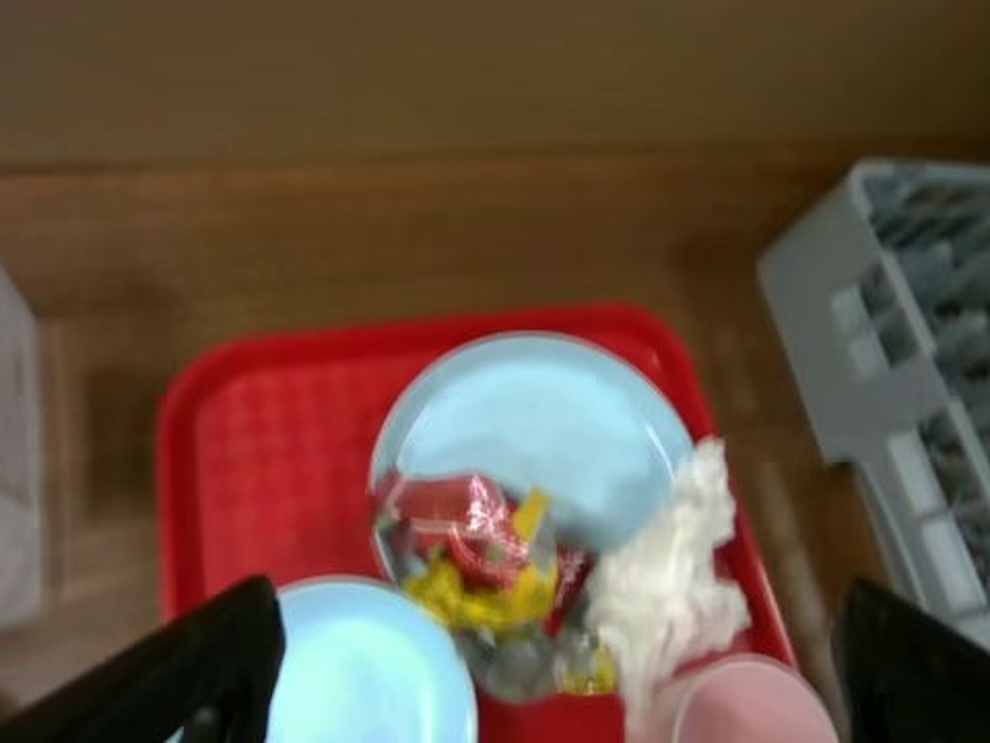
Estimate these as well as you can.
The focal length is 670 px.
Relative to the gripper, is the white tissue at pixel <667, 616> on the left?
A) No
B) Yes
A
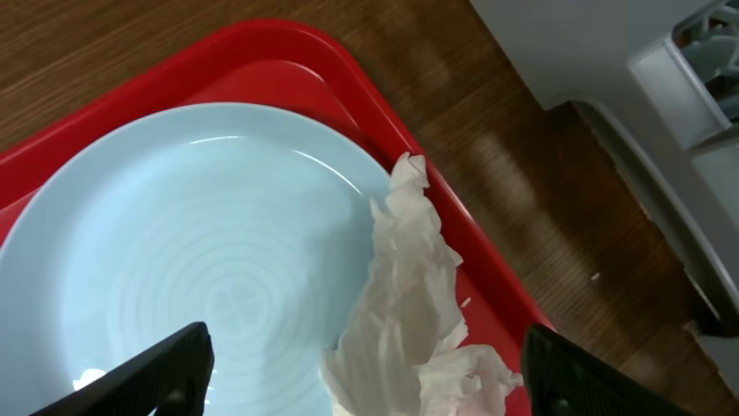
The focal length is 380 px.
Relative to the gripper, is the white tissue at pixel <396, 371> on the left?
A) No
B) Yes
A
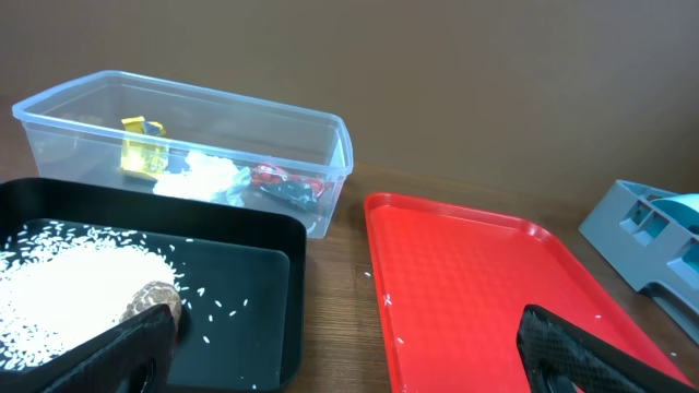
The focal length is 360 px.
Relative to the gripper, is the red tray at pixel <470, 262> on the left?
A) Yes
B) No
B
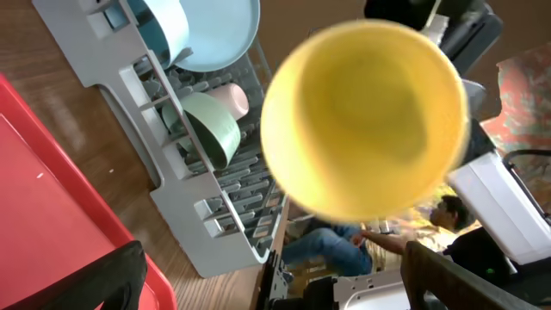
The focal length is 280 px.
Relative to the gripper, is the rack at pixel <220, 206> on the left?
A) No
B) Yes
B
